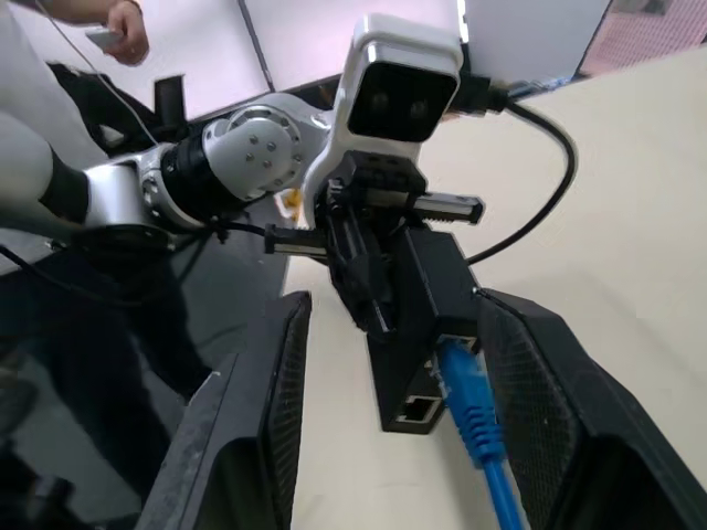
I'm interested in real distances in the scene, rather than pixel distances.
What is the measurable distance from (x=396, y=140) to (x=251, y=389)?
140mm

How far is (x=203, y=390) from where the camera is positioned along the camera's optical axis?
66mm

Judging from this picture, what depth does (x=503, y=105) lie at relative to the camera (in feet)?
0.648

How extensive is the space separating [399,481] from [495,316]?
0.160 meters

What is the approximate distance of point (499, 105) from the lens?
0.647 ft

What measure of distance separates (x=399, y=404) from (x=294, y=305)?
67 millimetres

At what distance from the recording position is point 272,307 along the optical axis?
0.278 feet

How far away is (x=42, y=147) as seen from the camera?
0.247 metres

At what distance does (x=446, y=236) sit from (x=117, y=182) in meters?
0.225

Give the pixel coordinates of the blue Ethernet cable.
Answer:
(477,411)

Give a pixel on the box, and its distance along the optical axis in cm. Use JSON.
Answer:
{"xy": [424, 309], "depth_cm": 12.0}

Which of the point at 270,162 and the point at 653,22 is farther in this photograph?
the point at 653,22

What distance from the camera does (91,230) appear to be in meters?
0.268

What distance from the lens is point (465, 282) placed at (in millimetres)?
127

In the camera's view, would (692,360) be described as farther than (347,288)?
Yes

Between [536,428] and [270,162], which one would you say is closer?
[536,428]

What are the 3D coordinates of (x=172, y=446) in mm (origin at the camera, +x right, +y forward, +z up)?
(-24, 60, -25)

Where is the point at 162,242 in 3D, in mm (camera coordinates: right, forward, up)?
(-124, 292, 15)

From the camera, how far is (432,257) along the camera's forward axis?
133 millimetres
